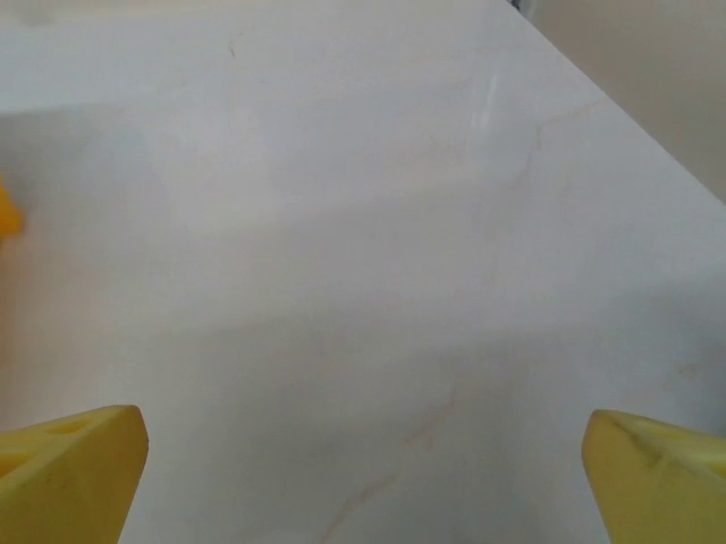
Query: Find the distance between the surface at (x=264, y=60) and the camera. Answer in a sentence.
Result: Along the camera's viewing axis, the surface at (x=264, y=60) is 32.2 cm out.
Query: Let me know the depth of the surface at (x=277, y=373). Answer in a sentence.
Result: The surface at (x=277, y=373) sits 17.7 cm from the camera.
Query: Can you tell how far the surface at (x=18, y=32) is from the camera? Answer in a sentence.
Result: By my estimate, the surface at (x=18, y=32) is 34.0 cm from the camera.
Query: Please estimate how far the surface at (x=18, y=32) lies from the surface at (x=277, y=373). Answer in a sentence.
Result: The distance of the surface at (x=18, y=32) from the surface at (x=277, y=373) is about 36.0 cm.
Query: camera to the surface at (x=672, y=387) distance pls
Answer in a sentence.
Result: The distance between the lens and the surface at (x=672, y=387) is 17.7 cm.
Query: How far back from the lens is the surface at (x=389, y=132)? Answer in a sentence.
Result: Relative to the camera, the surface at (x=389, y=132) sits at a depth of 27.4 cm.
